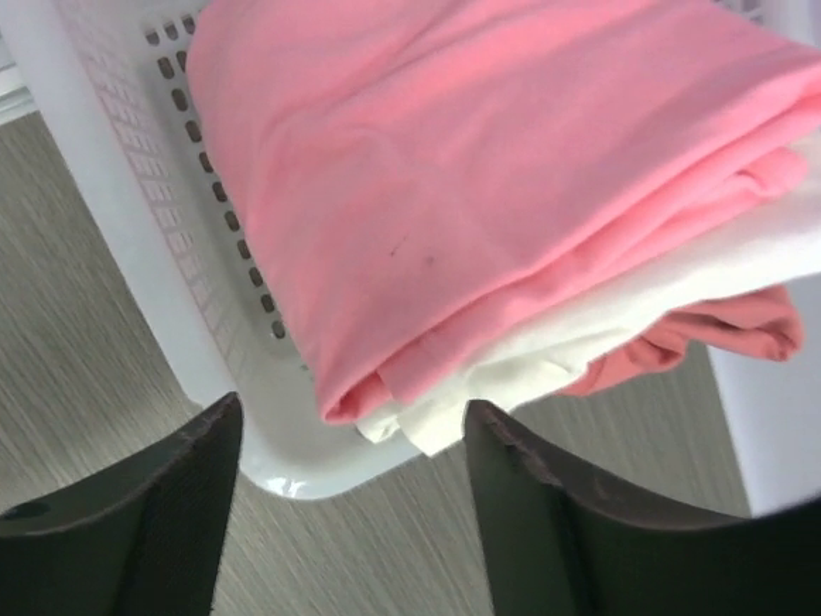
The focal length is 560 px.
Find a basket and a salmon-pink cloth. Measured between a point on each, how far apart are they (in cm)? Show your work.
Basket: pixel (101, 62), depth ~ 20.4 cm
Salmon-pink cloth: pixel (440, 168), depth ~ 19.6 cm
Difference in the image plane ~ 13.2 cm
Depth difference = 20.4 - 19.6 = 0.8 cm
Straight-line distance = sqrt(difference in the image plane**2 + depth difference**2) = sqrt(13.2**2 + 0.8**2) = 13.2 cm
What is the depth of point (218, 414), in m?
0.127
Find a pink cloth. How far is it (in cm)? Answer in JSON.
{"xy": [759, 325], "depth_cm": 24.9}
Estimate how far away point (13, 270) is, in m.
0.263
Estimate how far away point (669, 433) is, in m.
0.449
